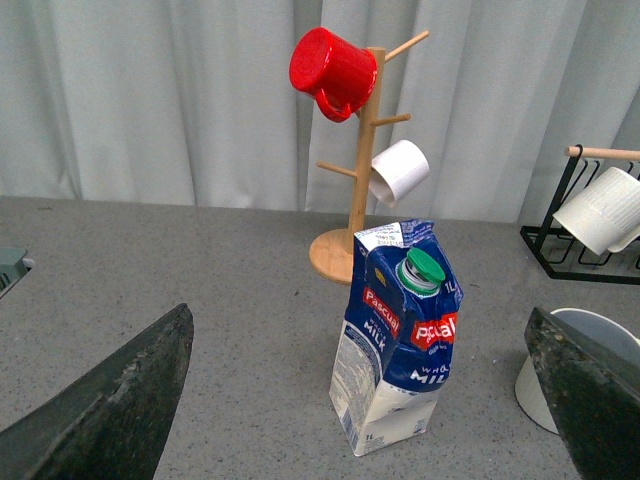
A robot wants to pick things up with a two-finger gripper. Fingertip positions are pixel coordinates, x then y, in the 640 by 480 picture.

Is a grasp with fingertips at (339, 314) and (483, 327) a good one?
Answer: No

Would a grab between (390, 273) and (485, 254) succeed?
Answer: No

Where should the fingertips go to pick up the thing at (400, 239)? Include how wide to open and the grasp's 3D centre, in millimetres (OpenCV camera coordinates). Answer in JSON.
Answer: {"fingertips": [[349, 259], [465, 314]], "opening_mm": 90, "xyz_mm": [58, 27, 278]}

